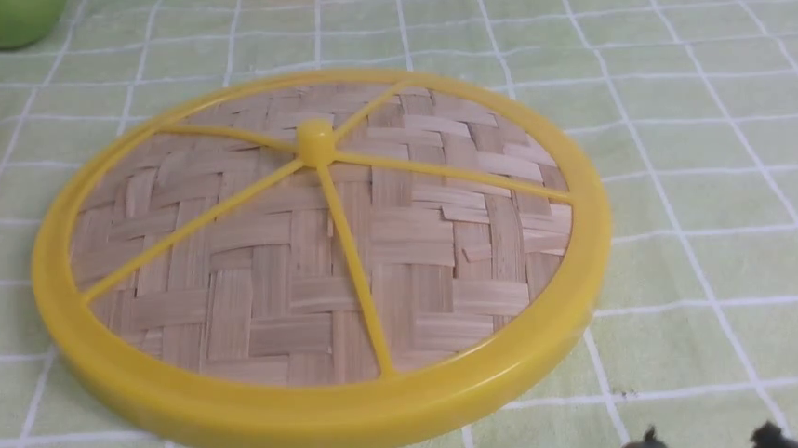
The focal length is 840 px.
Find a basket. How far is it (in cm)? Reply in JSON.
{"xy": [318, 261], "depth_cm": 29.3}
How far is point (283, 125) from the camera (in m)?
0.354
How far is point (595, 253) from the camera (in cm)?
30.2
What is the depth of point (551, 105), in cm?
40.9
